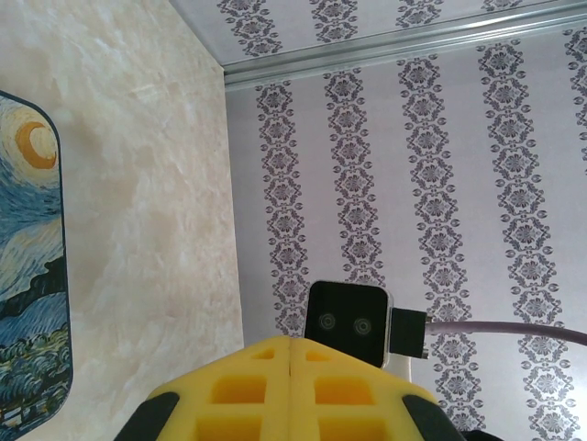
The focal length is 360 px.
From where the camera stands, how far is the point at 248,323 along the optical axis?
0.672 m

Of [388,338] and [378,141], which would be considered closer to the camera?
[388,338]

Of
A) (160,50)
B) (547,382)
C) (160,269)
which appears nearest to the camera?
(160,269)

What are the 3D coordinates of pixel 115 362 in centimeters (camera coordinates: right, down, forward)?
(-13.9, 11.2, 28.9)

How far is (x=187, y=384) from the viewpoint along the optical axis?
2.62 inches

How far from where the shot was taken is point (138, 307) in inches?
12.87

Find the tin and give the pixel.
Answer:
(27, 276)

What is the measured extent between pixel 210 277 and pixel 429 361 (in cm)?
39.6

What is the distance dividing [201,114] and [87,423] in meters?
0.400

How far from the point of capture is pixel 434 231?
62.0 cm

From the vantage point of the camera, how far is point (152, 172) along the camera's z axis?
375mm

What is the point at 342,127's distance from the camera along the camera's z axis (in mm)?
667

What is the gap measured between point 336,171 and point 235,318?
314mm

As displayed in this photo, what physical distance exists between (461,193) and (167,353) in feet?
1.715

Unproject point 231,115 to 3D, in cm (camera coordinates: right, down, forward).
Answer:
(-11.0, -21.3, 71.2)

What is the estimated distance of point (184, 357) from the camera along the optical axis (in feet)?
1.306

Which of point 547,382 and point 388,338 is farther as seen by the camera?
point 547,382

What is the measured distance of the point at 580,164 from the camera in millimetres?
580
